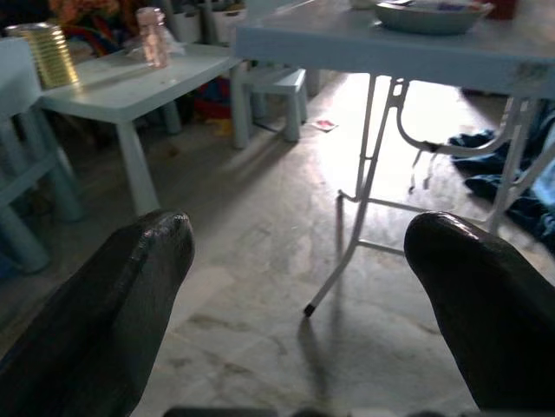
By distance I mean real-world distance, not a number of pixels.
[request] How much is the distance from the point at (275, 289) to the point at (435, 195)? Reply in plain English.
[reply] About 792 mm apart.
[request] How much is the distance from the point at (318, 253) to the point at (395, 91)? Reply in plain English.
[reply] About 543 mm apart.
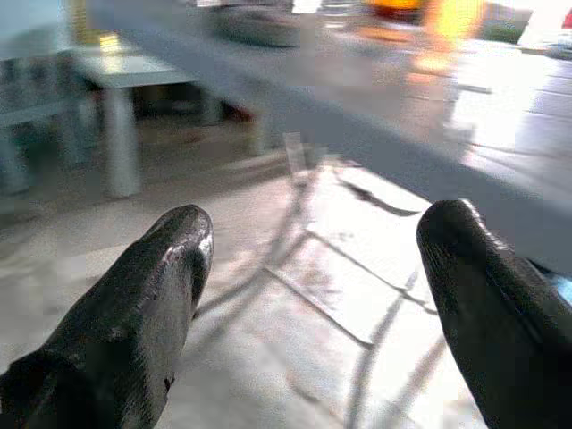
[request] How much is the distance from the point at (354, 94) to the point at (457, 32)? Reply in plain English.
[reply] About 223 mm apart.
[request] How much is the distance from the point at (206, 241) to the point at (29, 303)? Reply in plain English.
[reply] About 1081 mm apart.
